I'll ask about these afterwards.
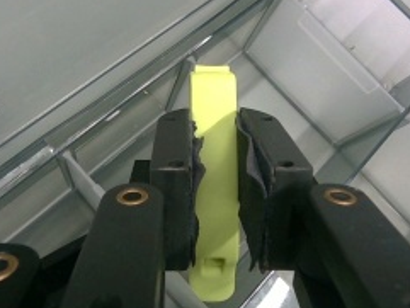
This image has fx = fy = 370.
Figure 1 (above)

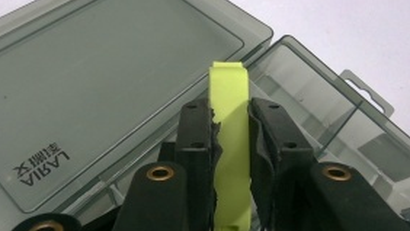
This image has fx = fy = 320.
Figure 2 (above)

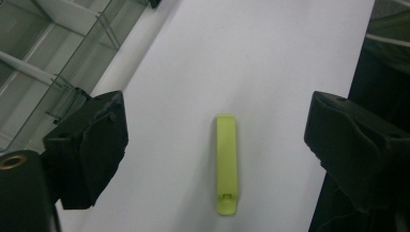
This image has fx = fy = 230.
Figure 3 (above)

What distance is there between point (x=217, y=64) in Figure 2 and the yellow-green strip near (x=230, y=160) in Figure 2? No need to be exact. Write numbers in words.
thirty-one millimetres

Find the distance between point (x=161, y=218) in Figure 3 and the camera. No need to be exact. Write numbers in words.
one hundred fifty-three millimetres

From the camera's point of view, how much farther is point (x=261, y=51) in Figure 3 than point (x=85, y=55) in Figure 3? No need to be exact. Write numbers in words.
forty-five millimetres

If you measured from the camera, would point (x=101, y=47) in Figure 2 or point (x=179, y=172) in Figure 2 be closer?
point (x=179, y=172) in Figure 2

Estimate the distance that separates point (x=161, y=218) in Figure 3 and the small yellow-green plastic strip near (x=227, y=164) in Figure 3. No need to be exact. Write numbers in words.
fifty-seven millimetres

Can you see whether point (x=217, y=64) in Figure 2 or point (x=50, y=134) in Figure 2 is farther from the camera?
point (x=50, y=134) in Figure 2

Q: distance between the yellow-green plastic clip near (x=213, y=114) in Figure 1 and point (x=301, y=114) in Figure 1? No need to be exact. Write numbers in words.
eighty-eight millimetres

